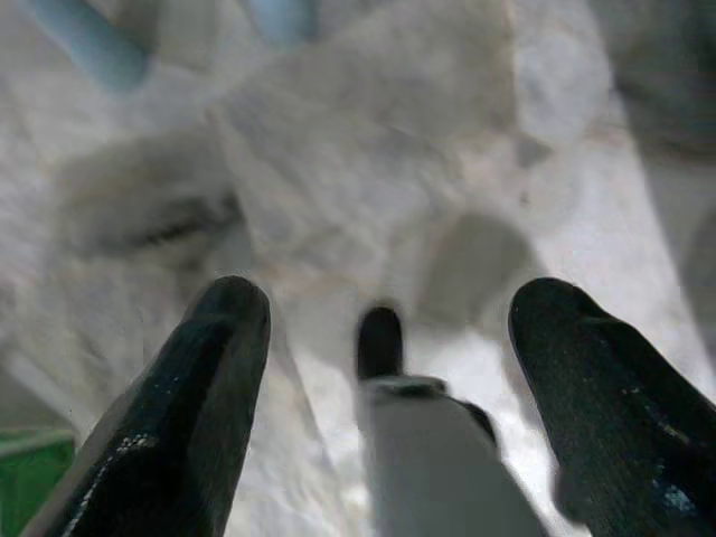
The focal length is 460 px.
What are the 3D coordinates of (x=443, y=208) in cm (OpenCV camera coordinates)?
(11.7, -8.4, 65.1)

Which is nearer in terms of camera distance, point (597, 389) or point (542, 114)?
point (597, 389)

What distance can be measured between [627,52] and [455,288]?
17.37 inches

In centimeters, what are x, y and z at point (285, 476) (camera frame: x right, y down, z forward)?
(-10.8, 29.7, 64.6)

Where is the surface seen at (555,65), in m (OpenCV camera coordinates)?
(0.280, -0.292, 0.653)

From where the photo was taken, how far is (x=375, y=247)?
0.655 meters

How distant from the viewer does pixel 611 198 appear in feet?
2.101

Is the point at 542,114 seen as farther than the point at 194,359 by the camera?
Yes

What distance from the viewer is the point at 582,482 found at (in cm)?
7.4

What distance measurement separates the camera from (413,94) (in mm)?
657

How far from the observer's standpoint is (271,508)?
2.117 ft

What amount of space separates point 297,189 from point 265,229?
7.4cm

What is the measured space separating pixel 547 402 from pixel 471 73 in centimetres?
65.4

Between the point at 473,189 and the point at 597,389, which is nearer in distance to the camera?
the point at 597,389

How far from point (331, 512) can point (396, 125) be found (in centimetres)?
56.0

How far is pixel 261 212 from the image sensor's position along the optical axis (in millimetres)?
667

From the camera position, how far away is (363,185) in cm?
65.9

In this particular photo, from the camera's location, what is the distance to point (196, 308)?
0.083 m

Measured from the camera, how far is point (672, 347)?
627 mm

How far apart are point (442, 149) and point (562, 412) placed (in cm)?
60.9

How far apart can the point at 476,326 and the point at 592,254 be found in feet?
0.630
